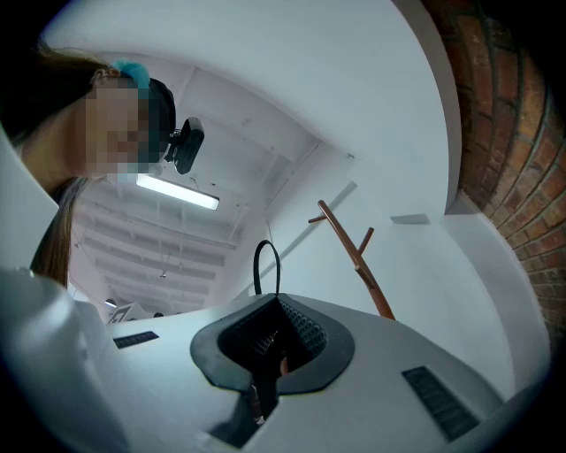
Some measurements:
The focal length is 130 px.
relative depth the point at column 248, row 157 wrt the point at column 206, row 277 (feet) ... -6.4
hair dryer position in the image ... Not found
